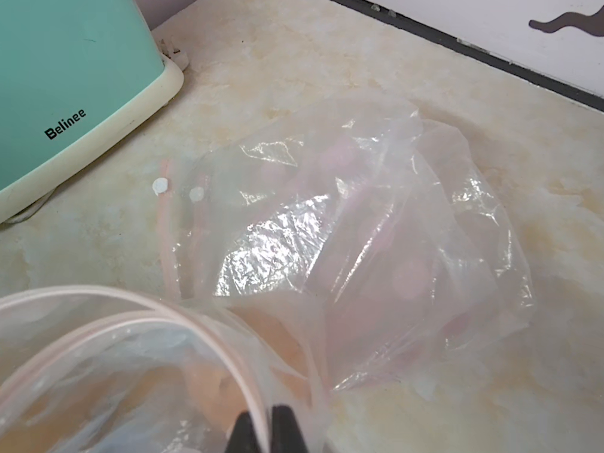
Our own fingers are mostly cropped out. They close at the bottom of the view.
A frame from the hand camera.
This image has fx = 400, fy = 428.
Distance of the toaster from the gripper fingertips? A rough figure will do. roughly 38 cm
